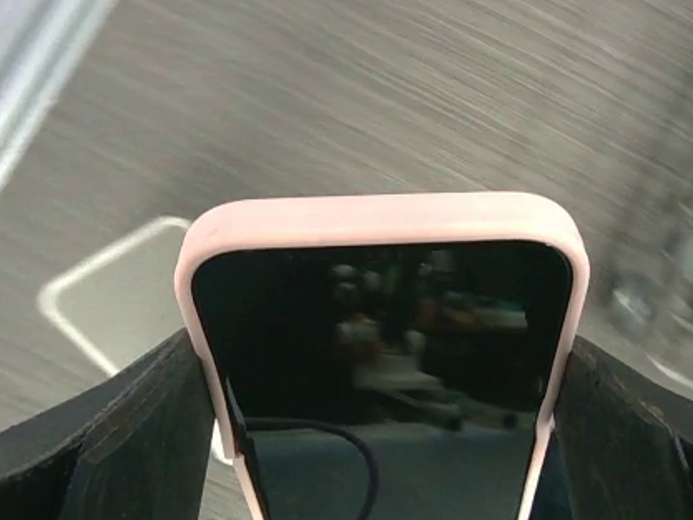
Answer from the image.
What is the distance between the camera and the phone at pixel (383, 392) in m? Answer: 0.131m.
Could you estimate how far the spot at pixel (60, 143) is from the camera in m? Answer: I'd estimate 0.385m.
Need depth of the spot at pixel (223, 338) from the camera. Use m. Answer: The depth is 0.123m.
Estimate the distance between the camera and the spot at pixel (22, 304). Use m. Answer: Looks like 0.377m.
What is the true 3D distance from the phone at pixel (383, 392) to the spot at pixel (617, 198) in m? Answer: Best guess: 0.309m.
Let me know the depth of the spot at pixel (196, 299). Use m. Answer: About 0.117m.
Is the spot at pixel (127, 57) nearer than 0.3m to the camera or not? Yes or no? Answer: No.
